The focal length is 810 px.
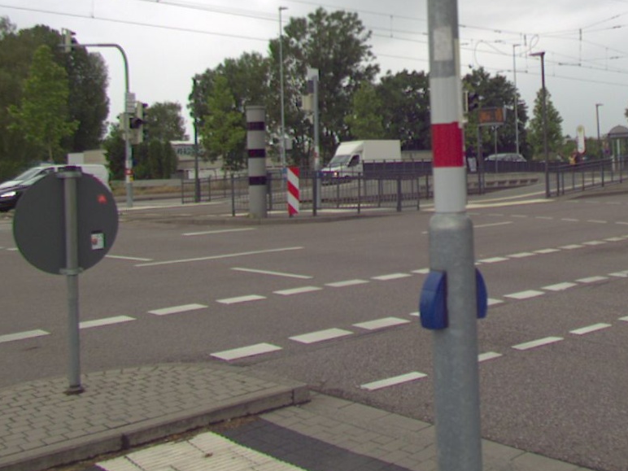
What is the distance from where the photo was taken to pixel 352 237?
15497 millimetres

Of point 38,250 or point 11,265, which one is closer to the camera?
point 11,265

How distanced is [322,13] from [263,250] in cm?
6602

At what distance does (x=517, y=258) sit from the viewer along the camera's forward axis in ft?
38.3

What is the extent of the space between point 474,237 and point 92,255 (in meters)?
6.54

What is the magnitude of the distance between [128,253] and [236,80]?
221ft

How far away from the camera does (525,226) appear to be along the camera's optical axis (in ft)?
55.5

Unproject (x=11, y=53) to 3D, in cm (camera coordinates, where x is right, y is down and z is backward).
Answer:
(-2537, -1523, -7221)

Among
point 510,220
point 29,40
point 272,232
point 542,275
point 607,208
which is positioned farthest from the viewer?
point 29,40

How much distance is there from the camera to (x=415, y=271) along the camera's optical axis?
35.1ft

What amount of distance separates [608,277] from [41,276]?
7.24 meters

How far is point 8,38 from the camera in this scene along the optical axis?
72.5m

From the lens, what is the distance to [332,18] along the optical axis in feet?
251

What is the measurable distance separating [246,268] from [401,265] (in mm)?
2117

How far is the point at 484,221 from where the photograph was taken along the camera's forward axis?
18.3 metres

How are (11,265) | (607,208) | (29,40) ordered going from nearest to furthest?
(11,265), (607,208), (29,40)

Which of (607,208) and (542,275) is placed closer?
(542,275)

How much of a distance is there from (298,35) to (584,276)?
229 feet

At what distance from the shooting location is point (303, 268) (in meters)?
11.5

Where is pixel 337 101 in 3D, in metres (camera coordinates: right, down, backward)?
(2.38, -12.33, -76.67)

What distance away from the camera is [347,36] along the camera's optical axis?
75148mm

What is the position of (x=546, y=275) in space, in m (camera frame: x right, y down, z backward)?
(2.92, 0.49, -10.01)

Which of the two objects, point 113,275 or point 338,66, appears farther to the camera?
point 338,66
